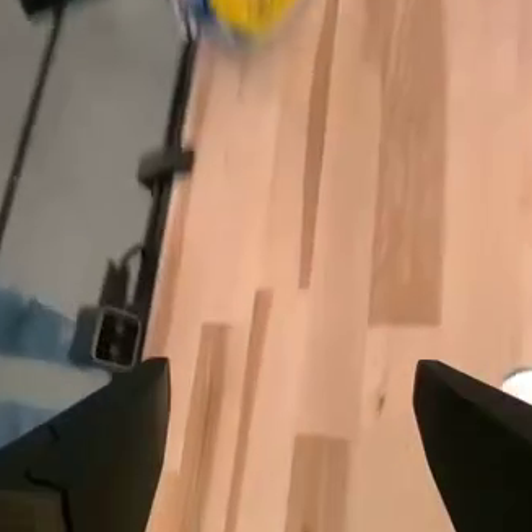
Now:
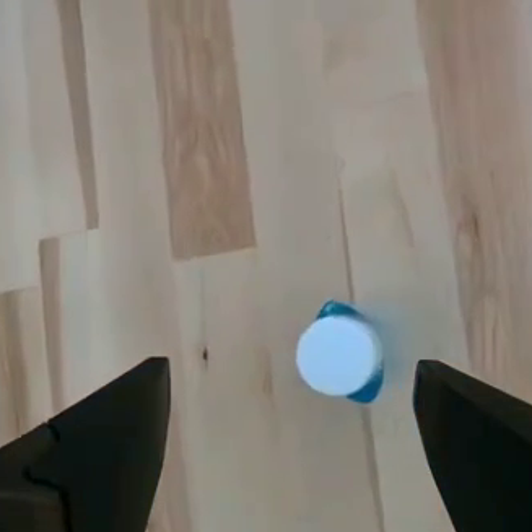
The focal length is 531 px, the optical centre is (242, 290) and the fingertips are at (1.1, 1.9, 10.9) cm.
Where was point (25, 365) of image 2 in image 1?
[223, 385]
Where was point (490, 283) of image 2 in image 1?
out of view
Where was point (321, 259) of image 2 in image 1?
[494, 346]
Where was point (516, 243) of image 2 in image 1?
out of view
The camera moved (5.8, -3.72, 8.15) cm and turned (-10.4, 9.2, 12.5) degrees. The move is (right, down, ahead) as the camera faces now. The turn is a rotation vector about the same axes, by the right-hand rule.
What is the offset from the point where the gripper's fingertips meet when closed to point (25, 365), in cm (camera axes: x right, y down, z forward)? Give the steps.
Same point in image 1: (223, 385)
Lens distortion: small
With the camera's turn undone = (223, 385) rotated by (10.4, -9.2, -12.5) degrees = (149, 300)
Parallax in x = 149 - 25 = 124 px
Pixels from centre = 149 - 242 = -93 px
Depth = (focal length * move right - pixels from centre * move ahead) / parallax = (531 * 5.8 - (-93) * 8.15) / 124 = (3079.8 - (-757.95)) / 124 = 3837.75 / 124 = 30.9 cm
Right of the camera = (x - centre x) * depth / focal length = (25 - 242) * 30.9 / 531 = -12.6 cm
Down from the camera = (y - centre y) * depth / focal length = (365 - 290) * 30.9 / 531 = 4.4 cm
From the fingertips = (right, down, depth) - fingertips = (-12.6, 4.4, 30.9) - (1.1, 1.9, 10.9) = (-13.7, 2.5, 20.0) cm
Between the fingers? no
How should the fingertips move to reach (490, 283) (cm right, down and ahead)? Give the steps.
Same point in image 1: out of view, so can't triangulate
Depth by eye ≈ 21.7 cm
Right of the camera = (x - centre x) * depth / focal length = (490 - 242) * 21.7 / 531 = 10.1 cm
Down from the camera = (y - centre y) * depth / focal length = (283 - 290) * 21.7 / 531 = -0.3 cm
From the fingertips = (right, down, depth) - fingertips = (10.1, -0.3, 21.7) - (1.1, 1.9, 10.9) = (9.0, -2.2, 10.8) cm
Between the fingers? no
